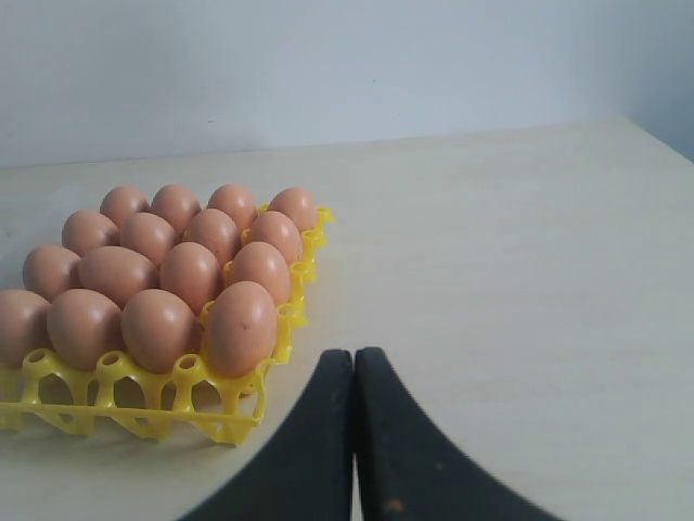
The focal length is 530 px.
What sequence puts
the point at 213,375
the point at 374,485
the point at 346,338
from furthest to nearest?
1. the point at 346,338
2. the point at 213,375
3. the point at 374,485

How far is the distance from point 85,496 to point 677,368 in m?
0.37

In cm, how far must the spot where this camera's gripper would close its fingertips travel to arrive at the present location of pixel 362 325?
28.4

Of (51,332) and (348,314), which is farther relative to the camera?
(348,314)

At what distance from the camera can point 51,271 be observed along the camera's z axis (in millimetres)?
370

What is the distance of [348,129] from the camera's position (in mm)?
698

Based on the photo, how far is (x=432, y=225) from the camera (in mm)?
517

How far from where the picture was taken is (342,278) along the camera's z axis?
1.479 ft

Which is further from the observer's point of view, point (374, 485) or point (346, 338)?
point (346, 338)

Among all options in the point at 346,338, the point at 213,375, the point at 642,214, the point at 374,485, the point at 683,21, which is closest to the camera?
the point at 374,485

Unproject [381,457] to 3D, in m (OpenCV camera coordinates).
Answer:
(0.005, 0.031, 0.075)

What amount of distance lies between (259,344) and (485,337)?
166mm

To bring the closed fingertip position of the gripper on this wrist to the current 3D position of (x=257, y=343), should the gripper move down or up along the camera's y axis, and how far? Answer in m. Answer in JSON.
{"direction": "down", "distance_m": 0.028}

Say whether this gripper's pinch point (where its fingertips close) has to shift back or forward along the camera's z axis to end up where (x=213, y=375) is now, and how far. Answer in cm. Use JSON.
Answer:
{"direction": "forward", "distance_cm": 19.4}

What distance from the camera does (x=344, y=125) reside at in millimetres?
694

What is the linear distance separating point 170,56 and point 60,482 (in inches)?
19.13

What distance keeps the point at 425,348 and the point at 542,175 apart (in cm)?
30.7

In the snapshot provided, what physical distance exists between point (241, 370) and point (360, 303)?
0.14 metres

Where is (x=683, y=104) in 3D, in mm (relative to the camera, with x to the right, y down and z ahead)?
(441, -175, 703)

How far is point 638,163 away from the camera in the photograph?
1.983ft

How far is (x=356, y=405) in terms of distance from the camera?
0.323ft

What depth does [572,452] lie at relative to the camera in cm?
30.4

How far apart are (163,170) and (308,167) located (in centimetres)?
18.2

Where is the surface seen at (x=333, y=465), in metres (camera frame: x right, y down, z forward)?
(-0.002, 0.031, 0.073)

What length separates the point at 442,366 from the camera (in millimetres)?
363

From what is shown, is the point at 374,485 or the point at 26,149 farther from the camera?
the point at 26,149

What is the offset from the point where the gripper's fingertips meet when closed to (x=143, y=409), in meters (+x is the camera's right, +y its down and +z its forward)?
(-0.115, 0.062, 0.183)
